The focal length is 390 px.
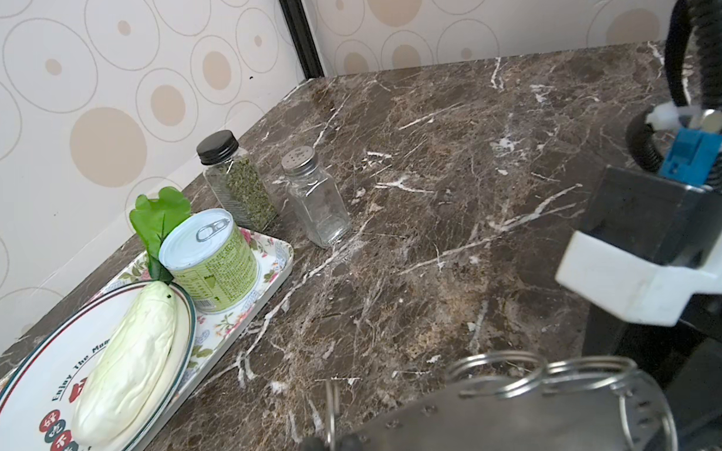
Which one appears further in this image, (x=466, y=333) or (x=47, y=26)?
(x=47, y=26)

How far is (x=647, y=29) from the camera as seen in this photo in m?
0.55

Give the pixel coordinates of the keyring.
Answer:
[501,432]

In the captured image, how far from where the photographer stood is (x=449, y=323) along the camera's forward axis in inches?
11.57

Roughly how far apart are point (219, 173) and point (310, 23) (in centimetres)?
51.2

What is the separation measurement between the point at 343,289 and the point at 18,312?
439 millimetres

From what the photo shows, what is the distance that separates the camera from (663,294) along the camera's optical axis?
0.432 feet

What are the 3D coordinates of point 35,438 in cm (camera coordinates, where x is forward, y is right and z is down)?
(30.3, -27.4, 16.7)

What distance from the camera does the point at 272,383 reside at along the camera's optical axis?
0.30m

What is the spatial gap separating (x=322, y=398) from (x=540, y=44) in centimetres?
58.3

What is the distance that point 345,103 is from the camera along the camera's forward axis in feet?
2.09

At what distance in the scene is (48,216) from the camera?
482 mm

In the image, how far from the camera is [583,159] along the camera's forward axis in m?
0.38

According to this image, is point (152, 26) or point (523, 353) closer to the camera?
point (523, 353)

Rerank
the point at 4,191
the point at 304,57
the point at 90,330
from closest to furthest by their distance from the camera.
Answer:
1. the point at 90,330
2. the point at 4,191
3. the point at 304,57

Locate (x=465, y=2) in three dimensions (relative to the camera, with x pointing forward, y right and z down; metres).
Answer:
(0.633, 0.158, -0.322)

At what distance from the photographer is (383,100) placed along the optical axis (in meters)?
0.61

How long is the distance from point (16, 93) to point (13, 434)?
1.195 ft
